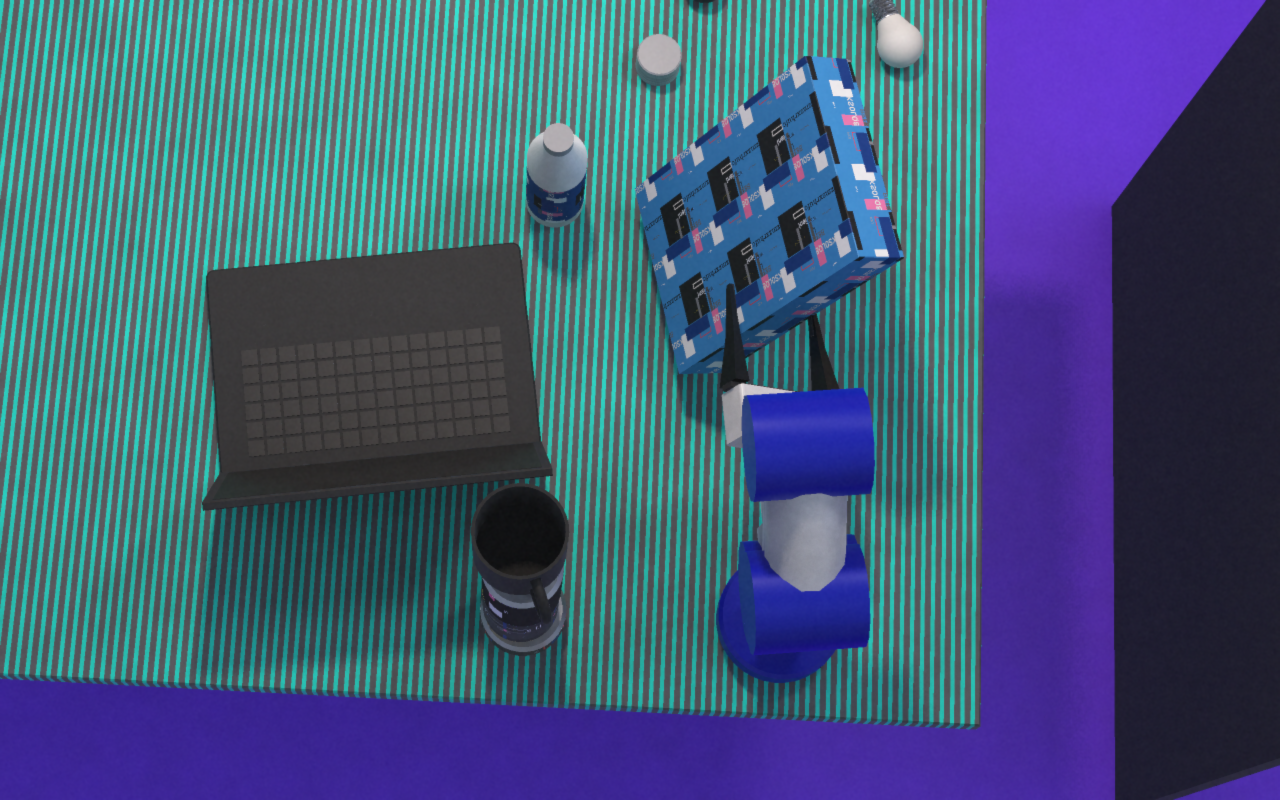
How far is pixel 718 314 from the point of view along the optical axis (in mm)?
2319

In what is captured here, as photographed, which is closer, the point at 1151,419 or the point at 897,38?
the point at 897,38

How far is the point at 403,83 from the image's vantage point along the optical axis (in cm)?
249.9

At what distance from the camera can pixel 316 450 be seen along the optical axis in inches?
93.77

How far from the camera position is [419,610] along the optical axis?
235.9 cm

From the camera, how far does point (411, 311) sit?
95.42 inches

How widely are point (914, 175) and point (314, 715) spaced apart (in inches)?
43.33

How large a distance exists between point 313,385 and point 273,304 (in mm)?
96

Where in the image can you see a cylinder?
(658, 60)

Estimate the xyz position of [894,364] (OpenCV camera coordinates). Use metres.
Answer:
(0.263, -0.037, 2.451)

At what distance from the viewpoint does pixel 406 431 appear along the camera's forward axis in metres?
2.39

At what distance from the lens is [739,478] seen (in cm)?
241.1

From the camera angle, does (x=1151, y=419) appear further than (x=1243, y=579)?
Yes

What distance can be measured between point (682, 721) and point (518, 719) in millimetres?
212

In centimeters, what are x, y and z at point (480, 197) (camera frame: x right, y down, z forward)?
(-16.6, -21.1, 247.1)

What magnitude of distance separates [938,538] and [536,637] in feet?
1.40

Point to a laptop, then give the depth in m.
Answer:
[372, 376], 2.403 m

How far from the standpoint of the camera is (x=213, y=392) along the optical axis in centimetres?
240.3

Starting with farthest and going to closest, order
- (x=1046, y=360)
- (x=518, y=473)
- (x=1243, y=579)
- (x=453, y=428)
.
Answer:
(x=1046, y=360)
(x=1243, y=579)
(x=453, y=428)
(x=518, y=473)
